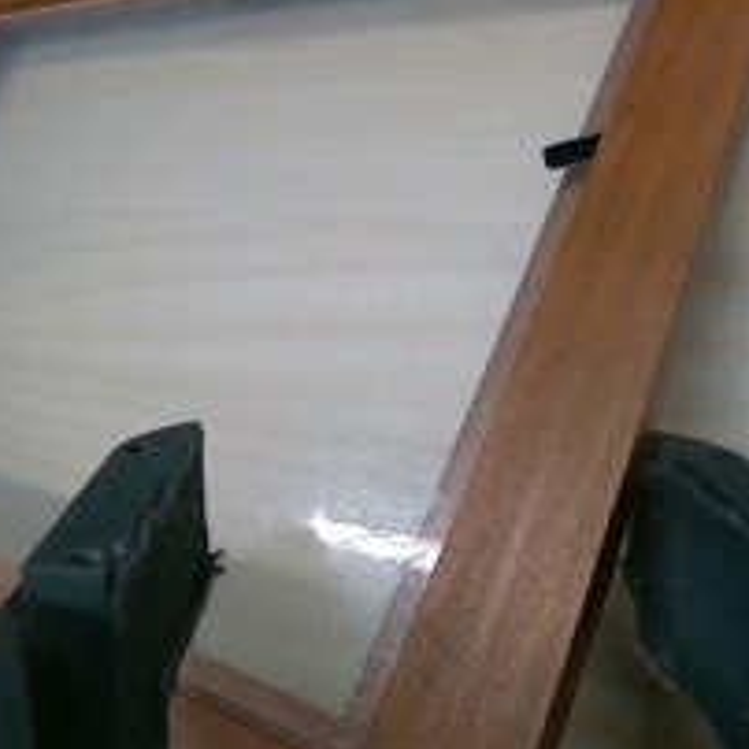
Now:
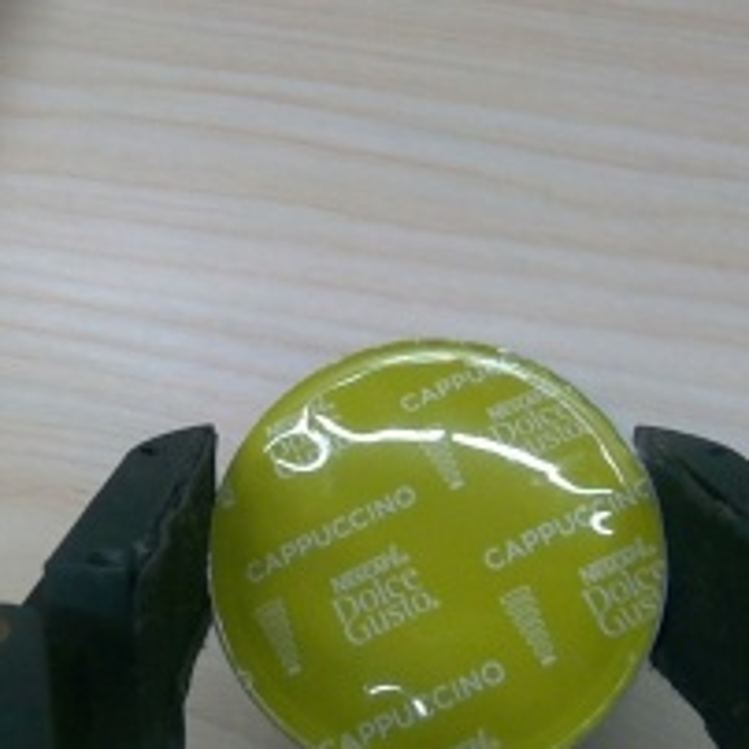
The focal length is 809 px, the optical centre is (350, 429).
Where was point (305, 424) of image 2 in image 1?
moved
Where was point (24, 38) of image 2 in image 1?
out of view
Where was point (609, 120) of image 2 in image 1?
out of view
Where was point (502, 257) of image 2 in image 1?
out of view
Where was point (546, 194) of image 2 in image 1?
out of view
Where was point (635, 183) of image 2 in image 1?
out of view
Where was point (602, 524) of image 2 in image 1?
out of view
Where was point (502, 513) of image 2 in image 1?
out of view
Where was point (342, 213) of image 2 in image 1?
out of view
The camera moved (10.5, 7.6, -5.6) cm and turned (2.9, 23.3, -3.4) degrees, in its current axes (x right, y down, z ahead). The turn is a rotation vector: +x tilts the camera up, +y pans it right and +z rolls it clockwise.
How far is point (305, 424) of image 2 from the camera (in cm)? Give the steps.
In image 1: it moved, so can't triangulate
Depth ≈ 9.1 cm
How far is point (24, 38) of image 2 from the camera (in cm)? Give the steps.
In image 1: out of view, so can't triangulate
Depth ≈ 20.5 cm
